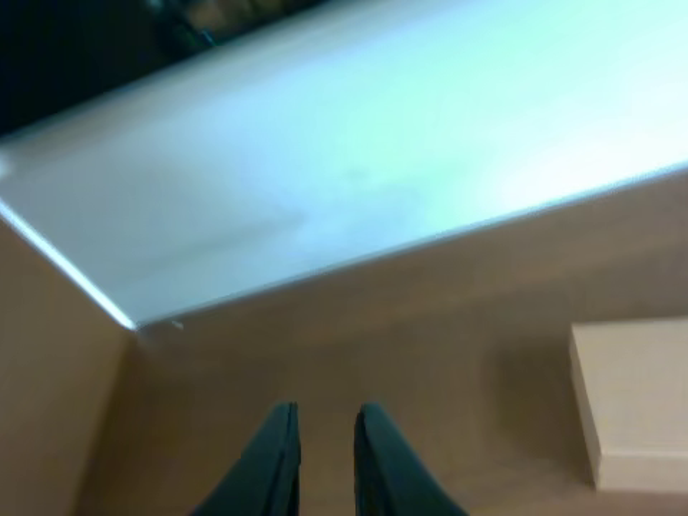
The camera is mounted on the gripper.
the point at (x=278, y=82) z distance from camera ... 61 cm.
the point at (x=357, y=187) depth estimate ... 72 cm.
Distance (the point at (x=545, y=52), the point at (x=478, y=260)) ... 31 cm.
the point at (x=453, y=189) distance from lens ... 74 cm.
est. distance the point at (x=278, y=82) to the point at (x=453, y=189) ... 31 cm.
